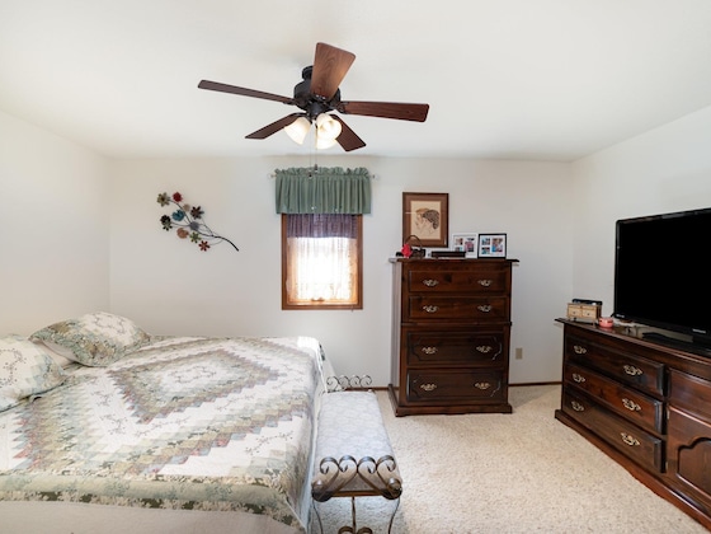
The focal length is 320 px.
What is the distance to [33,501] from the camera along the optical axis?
1032 millimetres

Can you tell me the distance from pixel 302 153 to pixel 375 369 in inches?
91.6

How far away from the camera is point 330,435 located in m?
1.68

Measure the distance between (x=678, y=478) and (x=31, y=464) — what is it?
307 cm

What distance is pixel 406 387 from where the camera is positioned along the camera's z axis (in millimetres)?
2838

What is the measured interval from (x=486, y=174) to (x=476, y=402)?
228cm

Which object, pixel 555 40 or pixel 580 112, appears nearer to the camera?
pixel 555 40

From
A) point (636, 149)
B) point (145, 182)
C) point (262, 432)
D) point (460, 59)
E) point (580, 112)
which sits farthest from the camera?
point (145, 182)

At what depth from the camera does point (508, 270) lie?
9.35ft

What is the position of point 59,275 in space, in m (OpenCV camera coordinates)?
(-2.50, 0.07, 2.75)

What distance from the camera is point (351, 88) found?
1953mm

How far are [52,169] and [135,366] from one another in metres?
1.87

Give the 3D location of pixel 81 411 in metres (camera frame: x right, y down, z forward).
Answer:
(-1.30, 0.69, 1.55)

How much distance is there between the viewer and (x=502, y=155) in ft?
10.7

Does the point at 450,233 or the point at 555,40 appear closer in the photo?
the point at 555,40

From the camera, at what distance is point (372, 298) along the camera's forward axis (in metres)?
3.38

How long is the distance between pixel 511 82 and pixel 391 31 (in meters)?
0.85

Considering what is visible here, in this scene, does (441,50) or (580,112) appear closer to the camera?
(441,50)

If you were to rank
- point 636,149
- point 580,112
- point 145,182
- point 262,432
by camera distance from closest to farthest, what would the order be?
1. point 262,432
2. point 580,112
3. point 636,149
4. point 145,182

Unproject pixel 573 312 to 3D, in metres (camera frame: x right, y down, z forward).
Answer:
(1.81, 0.37, 2.65)

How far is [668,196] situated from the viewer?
243 centimetres

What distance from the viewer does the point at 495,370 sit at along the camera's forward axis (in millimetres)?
2872

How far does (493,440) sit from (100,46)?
3.45 m
